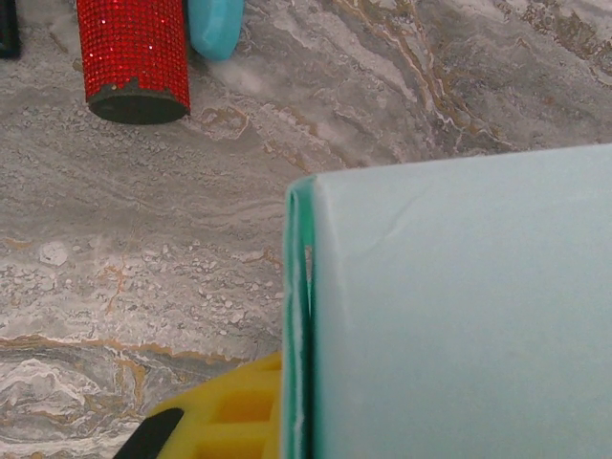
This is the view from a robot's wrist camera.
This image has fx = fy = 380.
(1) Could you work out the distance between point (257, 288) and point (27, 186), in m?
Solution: 0.108 metres
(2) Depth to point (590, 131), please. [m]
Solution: 0.244 metres
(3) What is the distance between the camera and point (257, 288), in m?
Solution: 0.181 metres
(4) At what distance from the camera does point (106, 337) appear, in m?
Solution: 0.162 metres
